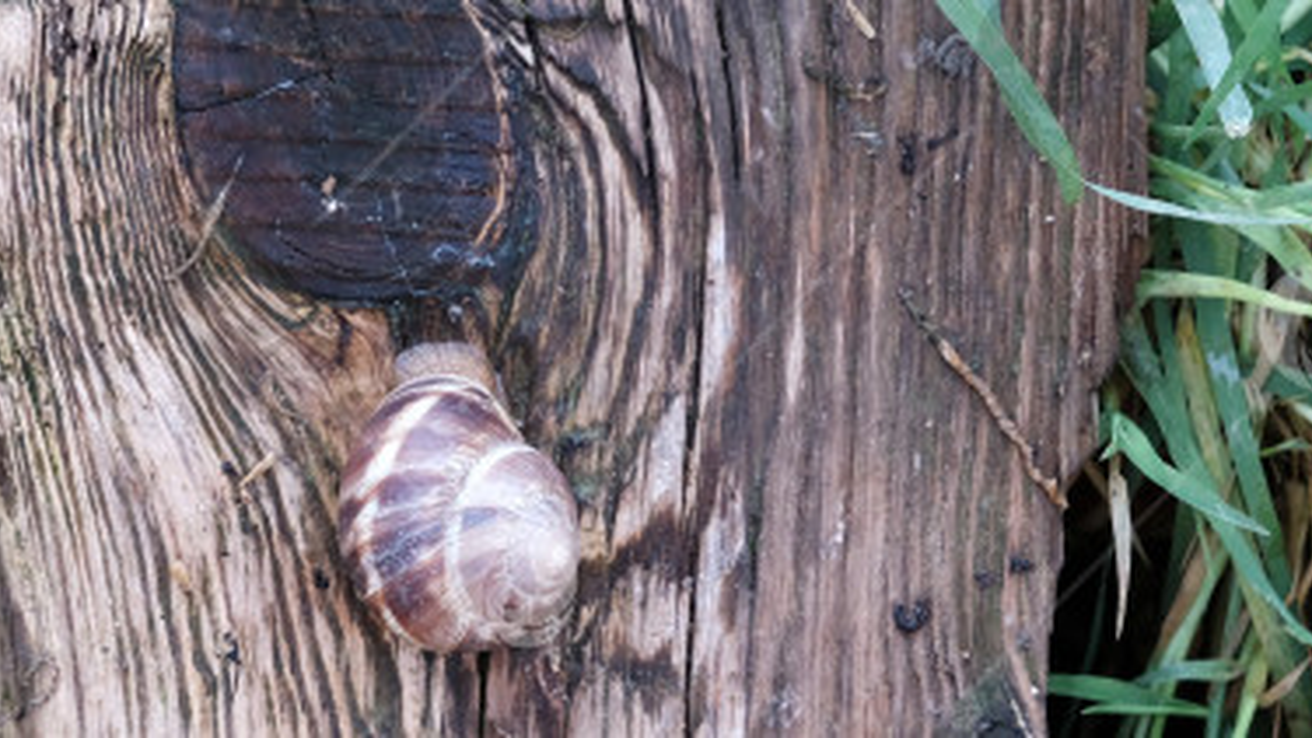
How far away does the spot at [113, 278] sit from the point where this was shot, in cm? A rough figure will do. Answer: About 39cm
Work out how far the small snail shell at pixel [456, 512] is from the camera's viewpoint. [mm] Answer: About 379mm
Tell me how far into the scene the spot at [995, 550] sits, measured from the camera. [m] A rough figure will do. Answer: About 0.43m
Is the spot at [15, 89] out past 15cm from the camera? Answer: Yes
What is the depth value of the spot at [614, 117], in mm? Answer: About 399mm
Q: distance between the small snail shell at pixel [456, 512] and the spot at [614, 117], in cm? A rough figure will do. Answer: About 6cm
